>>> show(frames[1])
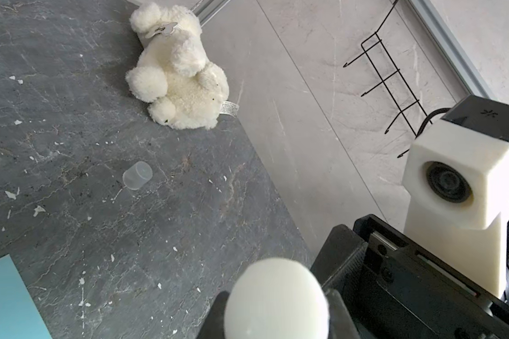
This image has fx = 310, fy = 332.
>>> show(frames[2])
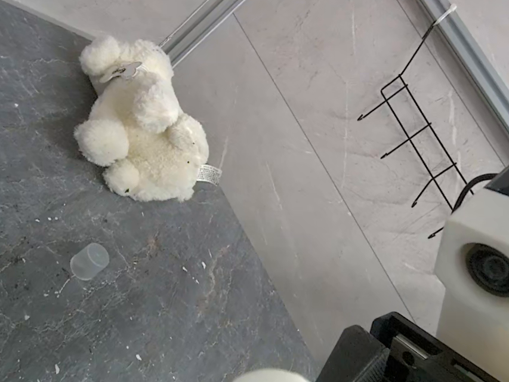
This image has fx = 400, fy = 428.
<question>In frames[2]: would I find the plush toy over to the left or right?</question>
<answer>left</answer>
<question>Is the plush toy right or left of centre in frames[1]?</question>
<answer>left</answer>
